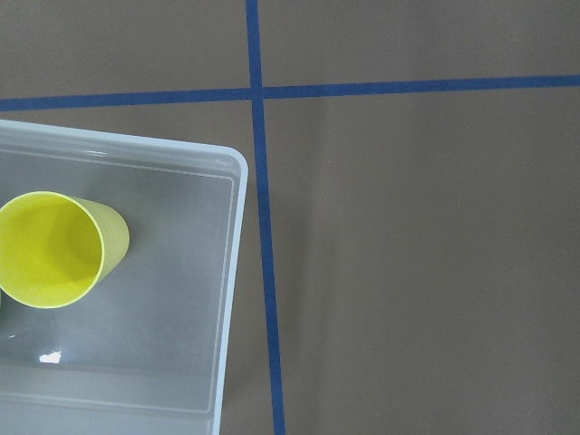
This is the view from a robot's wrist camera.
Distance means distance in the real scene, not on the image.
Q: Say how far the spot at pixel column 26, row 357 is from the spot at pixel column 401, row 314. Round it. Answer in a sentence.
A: The estimated distance from the spot at pixel column 401, row 314 to the spot at pixel column 26, row 357 is 13 in.
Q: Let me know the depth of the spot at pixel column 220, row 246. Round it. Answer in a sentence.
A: Measured from the camera, the spot at pixel column 220, row 246 is 14 in away.
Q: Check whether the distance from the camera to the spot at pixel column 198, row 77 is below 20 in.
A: yes
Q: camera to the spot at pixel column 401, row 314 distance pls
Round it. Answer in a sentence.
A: In this image, the depth of the spot at pixel column 401, row 314 is roughly 15 in.
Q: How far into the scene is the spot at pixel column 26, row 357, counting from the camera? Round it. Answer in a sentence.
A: As far as I can tell, the spot at pixel column 26, row 357 is 14 in from the camera.
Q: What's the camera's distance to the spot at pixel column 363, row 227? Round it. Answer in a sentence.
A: The distance between the lens and the spot at pixel column 363, row 227 is 14 in.
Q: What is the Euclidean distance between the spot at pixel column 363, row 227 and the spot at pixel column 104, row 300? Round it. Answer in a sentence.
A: The spot at pixel column 363, row 227 and the spot at pixel column 104, row 300 sit about 9 in from each other.
